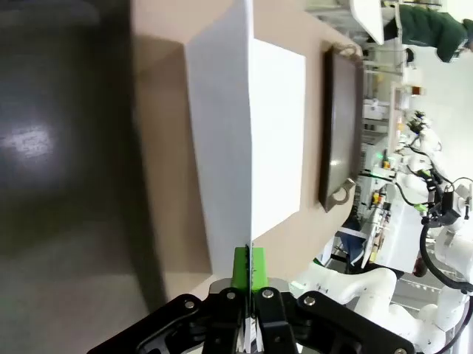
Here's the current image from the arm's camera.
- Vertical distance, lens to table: 210 mm
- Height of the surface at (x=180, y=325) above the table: 152 mm
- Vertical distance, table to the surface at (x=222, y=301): 157 mm
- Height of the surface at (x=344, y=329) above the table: 203 mm
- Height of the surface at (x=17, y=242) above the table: 0 mm
